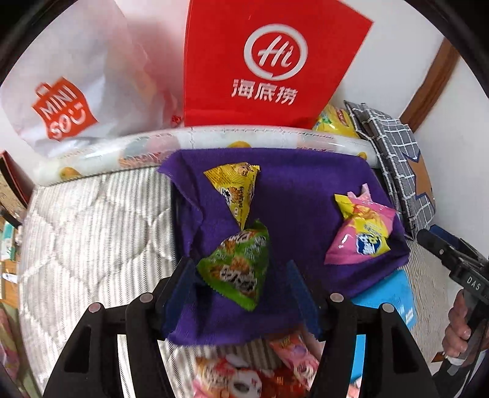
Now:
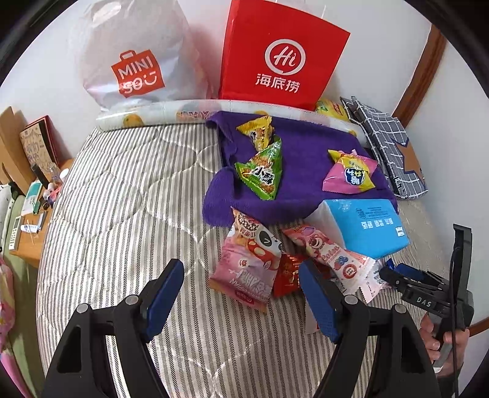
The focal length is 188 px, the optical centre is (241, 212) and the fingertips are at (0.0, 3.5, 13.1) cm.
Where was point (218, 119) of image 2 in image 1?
[172, 171]
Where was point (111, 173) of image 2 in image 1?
[57, 259]
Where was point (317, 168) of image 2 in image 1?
[319, 225]
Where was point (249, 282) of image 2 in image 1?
out of view
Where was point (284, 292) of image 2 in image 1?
out of view
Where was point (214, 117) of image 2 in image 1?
[168, 166]
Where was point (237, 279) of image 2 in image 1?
out of view
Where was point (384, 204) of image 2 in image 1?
[398, 286]
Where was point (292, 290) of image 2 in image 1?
out of view
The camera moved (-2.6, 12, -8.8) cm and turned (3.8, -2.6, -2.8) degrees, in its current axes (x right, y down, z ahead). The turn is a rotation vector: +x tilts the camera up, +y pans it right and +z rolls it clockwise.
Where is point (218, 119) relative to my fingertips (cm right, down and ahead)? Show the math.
In image 1: (172, 171)
Lens distortion: too large to triangulate
Depth by eye ≈ 28.8 cm
Right of the camera ≈ -3.9 cm
Down from the camera ≈ -15.7 cm
Offset = (right, down, depth) - fingertips = (-3.9, -15.7, 28.8) - (0.0, 3.5, 13.1) = (-3.9, -19.2, 15.7) cm
Would closing now pinch that exact spot? no
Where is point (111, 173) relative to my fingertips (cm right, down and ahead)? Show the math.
In image 1: (57, 259)
Lens distortion: too large to triangulate
Depth by eye ≈ 24.2 cm
Right of the camera ≈ -20.6 cm
Down from the camera ≈ -6.3 cm
Offset = (right, down, depth) - fingertips = (-20.6, -6.3, 24.2) - (0.0, 3.5, 13.1) = (-20.6, -9.8, 11.1) cm
Would closing now pinch that exact spot? no
